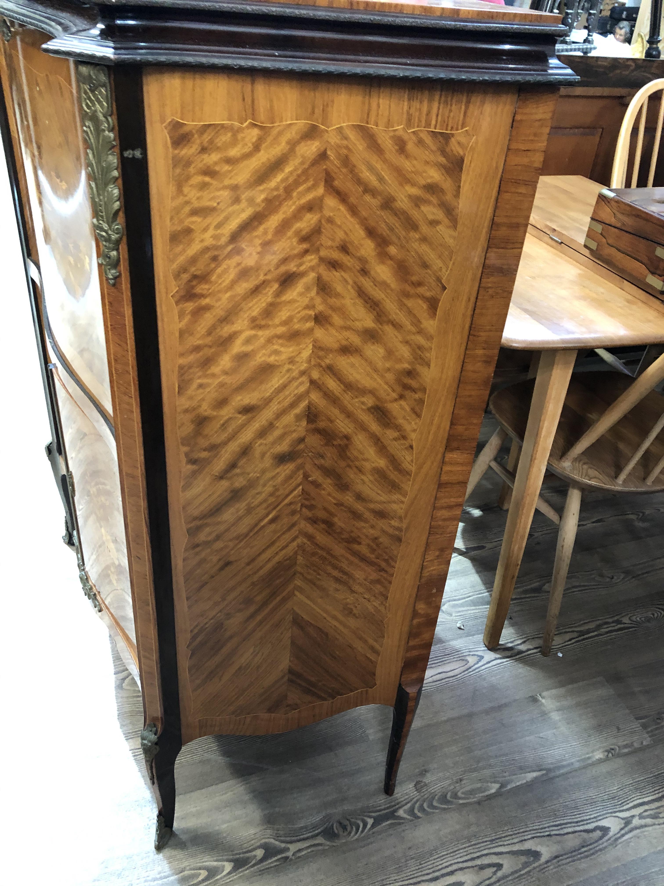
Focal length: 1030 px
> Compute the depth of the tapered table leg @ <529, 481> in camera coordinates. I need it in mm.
The camera is 2024mm from the tapered table leg @ <529, 481>.
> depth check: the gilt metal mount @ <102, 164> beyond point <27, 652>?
No.
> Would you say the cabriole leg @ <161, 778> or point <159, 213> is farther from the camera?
The cabriole leg @ <161, 778> is the farther one.
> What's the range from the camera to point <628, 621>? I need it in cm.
I'd estimate 231.0cm.
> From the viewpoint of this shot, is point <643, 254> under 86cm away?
No.
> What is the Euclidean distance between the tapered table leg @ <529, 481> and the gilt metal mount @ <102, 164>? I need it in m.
Somewhere around 1.137m.
